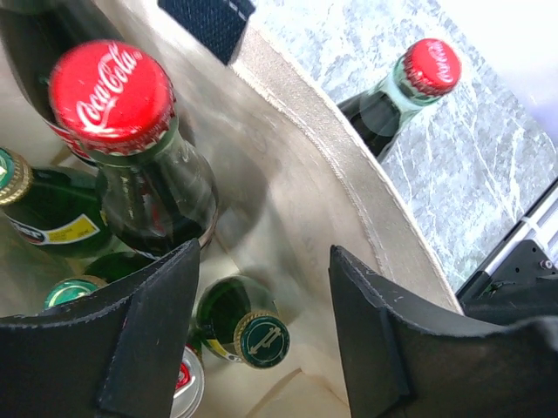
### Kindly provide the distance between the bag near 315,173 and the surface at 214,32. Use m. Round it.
They're about 0.07 m apart.

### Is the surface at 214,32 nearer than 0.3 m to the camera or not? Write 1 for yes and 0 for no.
1

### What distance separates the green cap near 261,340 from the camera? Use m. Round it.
0.17 m or so.

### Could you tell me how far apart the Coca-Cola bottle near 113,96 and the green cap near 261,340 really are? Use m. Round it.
Straight line: 0.13 m.

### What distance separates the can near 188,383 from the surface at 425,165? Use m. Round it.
Somewhere around 0.37 m.

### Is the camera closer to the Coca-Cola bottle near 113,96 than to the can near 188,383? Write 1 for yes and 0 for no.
1

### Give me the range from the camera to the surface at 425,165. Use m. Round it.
About 0.44 m from the camera.

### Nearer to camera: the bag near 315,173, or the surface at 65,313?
The surface at 65,313 is nearer.

